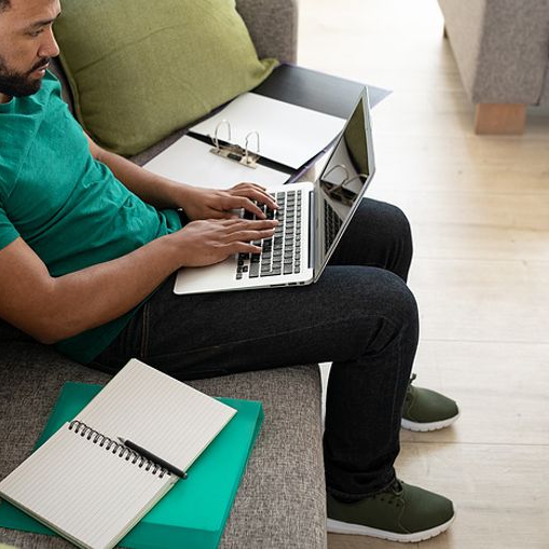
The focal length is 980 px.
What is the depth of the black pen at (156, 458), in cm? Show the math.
Opposite edges: (118, 438), (186, 478)
Real size across the view ≈ 10.6 cm
Apparent size = √((186 − 118)² + (478 − 438)²) = 79 px
Depth = focal length × real size / apparent size = 980 × 10.6 / 79 = 131.5 cm
